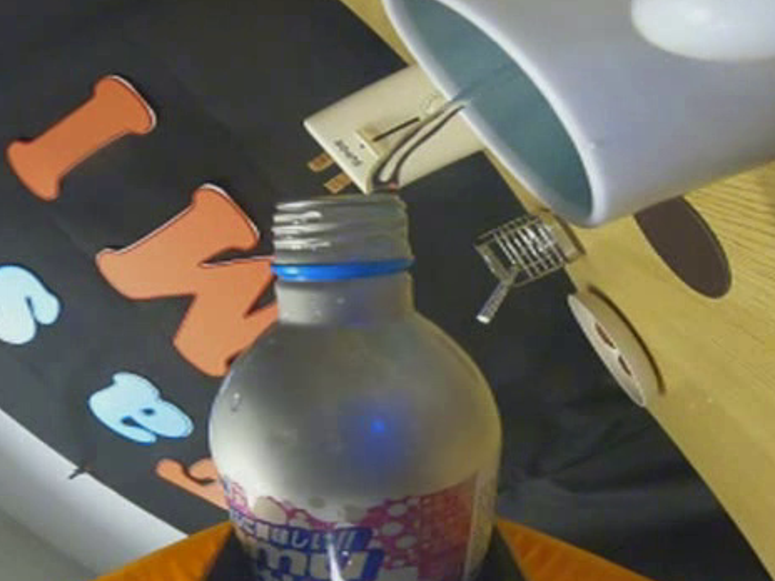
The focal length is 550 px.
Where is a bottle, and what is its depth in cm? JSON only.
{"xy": [356, 419], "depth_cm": 9.9}
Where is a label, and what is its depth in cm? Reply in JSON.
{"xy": [363, 566], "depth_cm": 10.5}
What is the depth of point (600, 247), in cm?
46.7
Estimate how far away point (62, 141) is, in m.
0.776
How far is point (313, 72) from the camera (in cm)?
74.1
